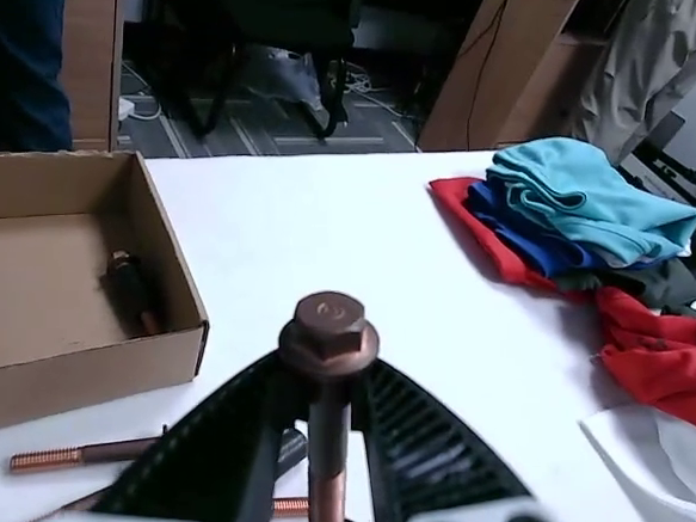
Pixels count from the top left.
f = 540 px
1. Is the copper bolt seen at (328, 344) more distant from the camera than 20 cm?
no
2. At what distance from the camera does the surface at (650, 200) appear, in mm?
516 mm
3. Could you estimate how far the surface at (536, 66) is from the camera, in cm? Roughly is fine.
164 cm
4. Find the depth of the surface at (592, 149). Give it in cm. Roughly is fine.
56 cm
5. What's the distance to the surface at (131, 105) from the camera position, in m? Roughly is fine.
1.67 m
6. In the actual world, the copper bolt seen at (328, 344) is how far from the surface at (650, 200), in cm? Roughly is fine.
50 cm
